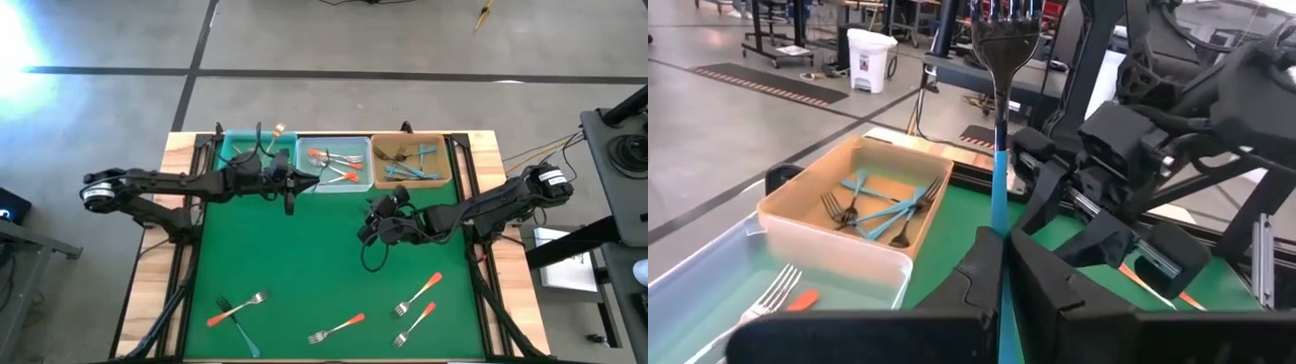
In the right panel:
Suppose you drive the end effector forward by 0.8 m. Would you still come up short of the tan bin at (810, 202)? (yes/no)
No
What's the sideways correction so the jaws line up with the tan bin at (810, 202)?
Left: 24.3 cm
